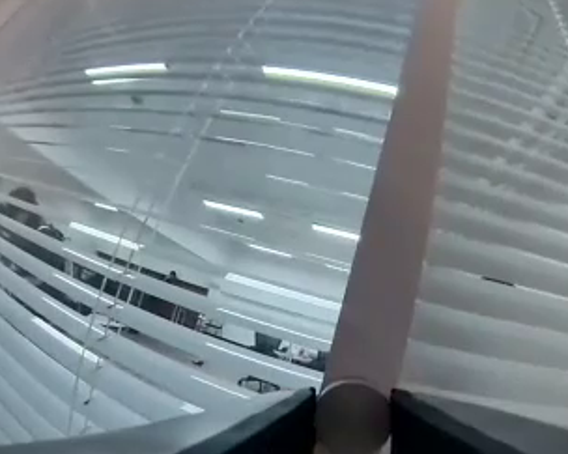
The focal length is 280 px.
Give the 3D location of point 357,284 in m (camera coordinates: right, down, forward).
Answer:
(0.031, 0.025, 0.116)

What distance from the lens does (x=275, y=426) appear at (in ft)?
0.248

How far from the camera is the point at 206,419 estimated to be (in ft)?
0.243

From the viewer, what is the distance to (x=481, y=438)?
4.7 centimetres

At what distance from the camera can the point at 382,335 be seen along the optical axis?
0.111 metres

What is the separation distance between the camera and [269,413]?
0.080 m

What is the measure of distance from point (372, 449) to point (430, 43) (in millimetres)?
223

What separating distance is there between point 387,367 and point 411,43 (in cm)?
18.6

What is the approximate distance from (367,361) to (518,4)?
0.384 metres

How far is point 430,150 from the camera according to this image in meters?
0.133

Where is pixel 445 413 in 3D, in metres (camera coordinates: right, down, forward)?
(0.046, 0.057, 0.065)

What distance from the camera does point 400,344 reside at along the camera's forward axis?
107 millimetres

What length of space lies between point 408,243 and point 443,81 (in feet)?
0.346

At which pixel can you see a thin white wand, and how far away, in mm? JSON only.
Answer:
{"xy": [402, 146], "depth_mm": 137}

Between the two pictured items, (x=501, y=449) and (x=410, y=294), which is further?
(x=410, y=294)

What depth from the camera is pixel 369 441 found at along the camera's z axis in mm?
90
